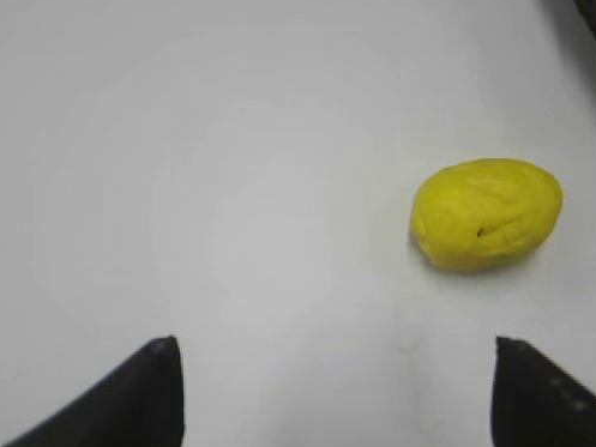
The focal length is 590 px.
Report the depth value at point column 495, row 76.
about 38.9 centimeters
Guess how far point column 212, row 282 is from the lens.
about 36.4 centimeters
how far away is point column 202, row 215 from the camera in this shot
about 37.7 centimeters
Point column 318, row 288 from point column 10, row 38, distance?
about 27.8 centimeters
I'd like to know the distance between point column 495, row 76 and point column 492, row 265.
about 14.0 centimeters
Report the depth value at point column 492, row 265.
about 32.4 centimeters
Taking depth into account, what's the distance between point column 56, row 0 and point column 212, row 282?
about 23.6 centimeters
